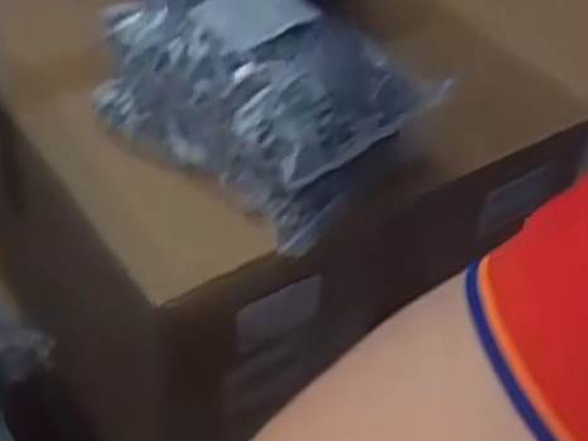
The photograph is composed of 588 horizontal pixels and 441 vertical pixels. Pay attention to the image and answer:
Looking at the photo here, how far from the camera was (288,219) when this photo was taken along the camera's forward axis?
0.601 meters

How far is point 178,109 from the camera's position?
2.029 feet

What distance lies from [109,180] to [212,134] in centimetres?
7.6

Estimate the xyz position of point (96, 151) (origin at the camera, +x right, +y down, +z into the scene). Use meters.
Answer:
(-0.131, -0.046, 0.624)

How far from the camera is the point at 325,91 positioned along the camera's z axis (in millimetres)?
574

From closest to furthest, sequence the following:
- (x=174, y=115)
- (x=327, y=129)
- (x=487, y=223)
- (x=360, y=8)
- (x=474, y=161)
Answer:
(x=327, y=129)
(x=174, y=115)
(x=487, y=223)
(x=474, y=161)
(x=360, y=8)

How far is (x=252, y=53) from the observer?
580 mm

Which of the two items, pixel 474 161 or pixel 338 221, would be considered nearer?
pixel 338 221

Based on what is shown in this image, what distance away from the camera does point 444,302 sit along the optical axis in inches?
12.92

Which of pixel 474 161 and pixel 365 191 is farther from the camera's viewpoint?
pixel 474 161

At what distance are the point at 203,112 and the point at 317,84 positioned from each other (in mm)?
75

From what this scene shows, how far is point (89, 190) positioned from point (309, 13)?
18.2 cm

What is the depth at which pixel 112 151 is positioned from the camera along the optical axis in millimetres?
633

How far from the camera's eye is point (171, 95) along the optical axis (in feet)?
2.015

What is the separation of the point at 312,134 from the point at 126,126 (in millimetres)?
151

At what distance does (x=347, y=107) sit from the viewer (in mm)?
578

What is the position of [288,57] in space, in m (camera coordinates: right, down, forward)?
(-0.004, -0.101, 0.591)

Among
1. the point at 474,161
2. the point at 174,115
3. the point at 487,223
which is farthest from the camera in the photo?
the point at 474,161

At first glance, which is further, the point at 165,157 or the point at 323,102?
the point at 165,157

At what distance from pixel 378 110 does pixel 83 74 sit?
0.319 metres

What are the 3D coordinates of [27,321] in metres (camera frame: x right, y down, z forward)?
(-0.202, 0.076, 0.705)

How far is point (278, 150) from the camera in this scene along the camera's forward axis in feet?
1.859

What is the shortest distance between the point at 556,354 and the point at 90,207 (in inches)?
15.76
